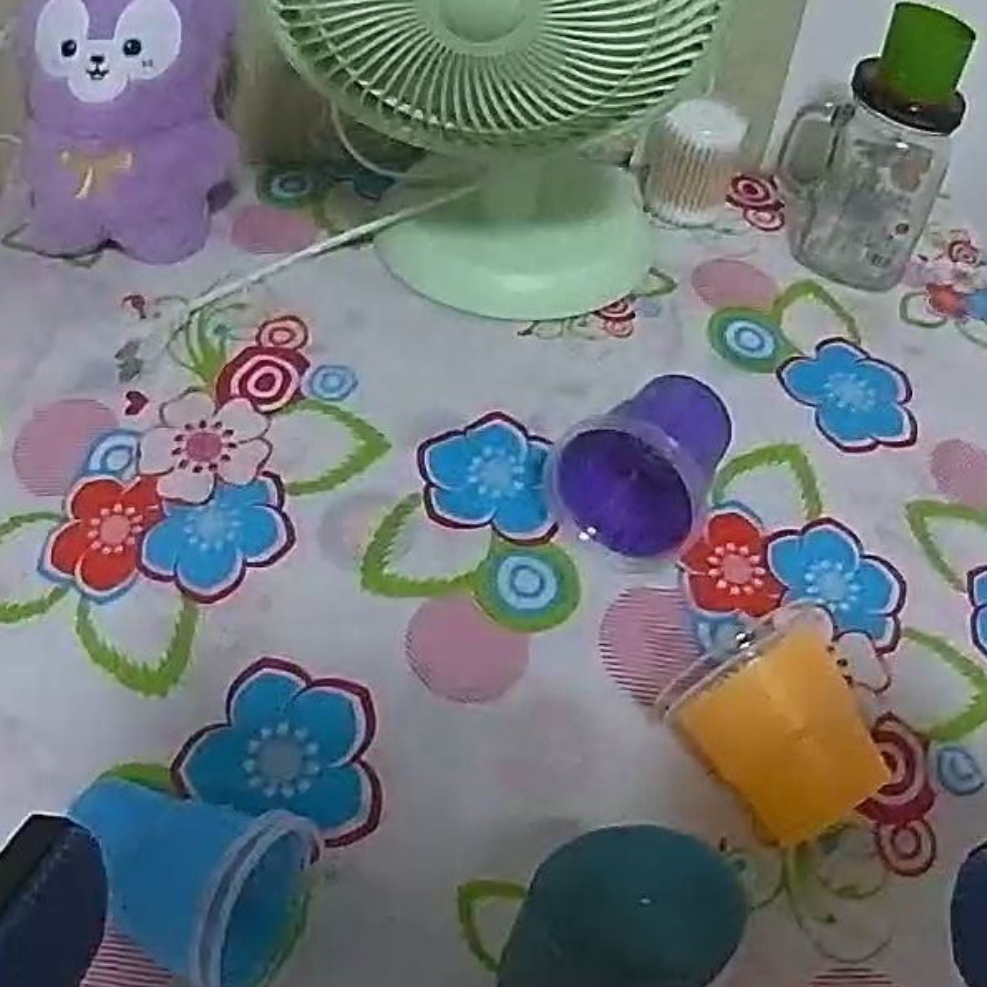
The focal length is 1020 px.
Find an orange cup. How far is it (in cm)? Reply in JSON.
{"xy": [780, 739], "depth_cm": 37.7}
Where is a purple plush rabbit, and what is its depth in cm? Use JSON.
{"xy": [125, 75], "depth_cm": 50.4}
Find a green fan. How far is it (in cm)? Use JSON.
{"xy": [498, 17], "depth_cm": 38.9}
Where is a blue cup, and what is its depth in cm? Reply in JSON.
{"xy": [199, 896], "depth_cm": 29.8}
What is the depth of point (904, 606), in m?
0.483
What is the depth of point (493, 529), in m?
0.487
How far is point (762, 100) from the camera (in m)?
0.675
